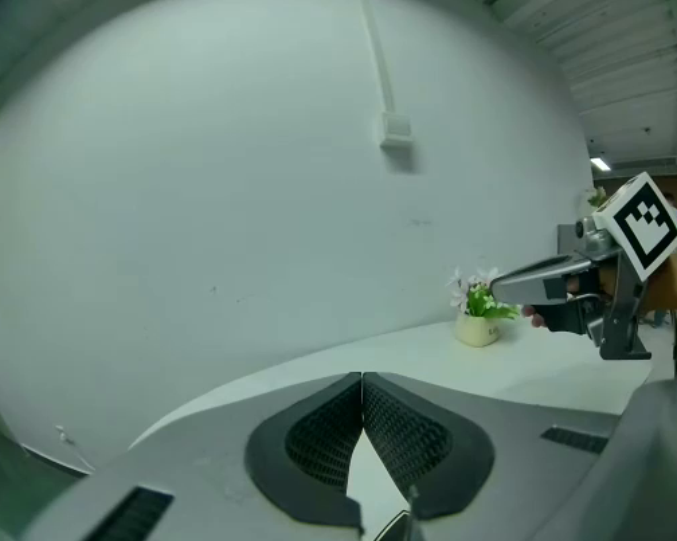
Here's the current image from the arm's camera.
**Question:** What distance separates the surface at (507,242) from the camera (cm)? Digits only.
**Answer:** 64

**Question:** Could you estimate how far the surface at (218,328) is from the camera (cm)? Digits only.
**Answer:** 49

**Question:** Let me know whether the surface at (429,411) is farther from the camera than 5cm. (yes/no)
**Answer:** yes

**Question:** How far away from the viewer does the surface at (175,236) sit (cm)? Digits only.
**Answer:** 44

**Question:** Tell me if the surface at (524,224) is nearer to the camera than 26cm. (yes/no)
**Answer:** no

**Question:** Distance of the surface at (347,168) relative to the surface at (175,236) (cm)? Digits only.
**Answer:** 47

